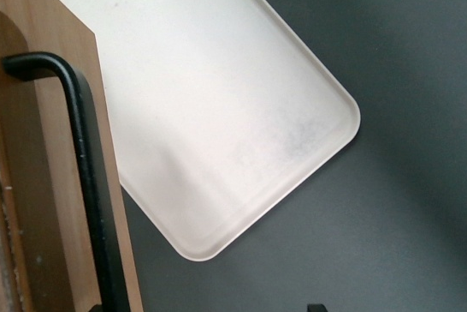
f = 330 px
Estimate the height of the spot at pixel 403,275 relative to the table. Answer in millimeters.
0
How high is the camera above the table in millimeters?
399
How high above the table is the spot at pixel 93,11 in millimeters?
0
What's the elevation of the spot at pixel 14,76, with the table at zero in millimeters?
267
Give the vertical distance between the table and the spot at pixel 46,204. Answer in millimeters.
262
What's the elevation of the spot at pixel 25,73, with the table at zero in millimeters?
266
